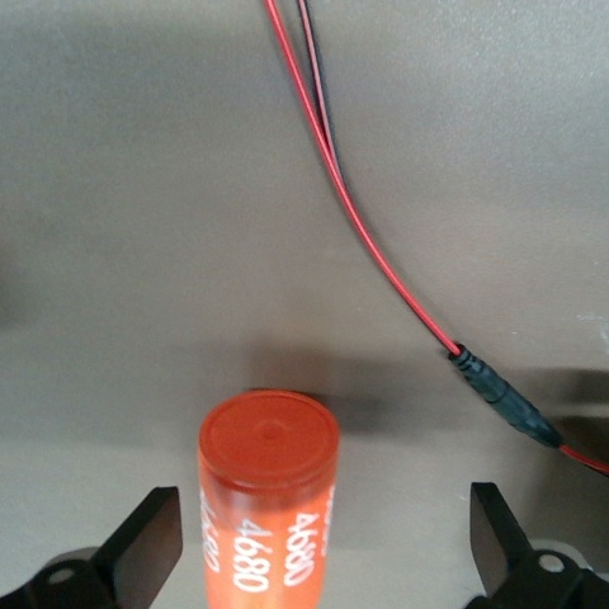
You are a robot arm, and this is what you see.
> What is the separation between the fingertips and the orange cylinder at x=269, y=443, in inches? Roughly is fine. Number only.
1
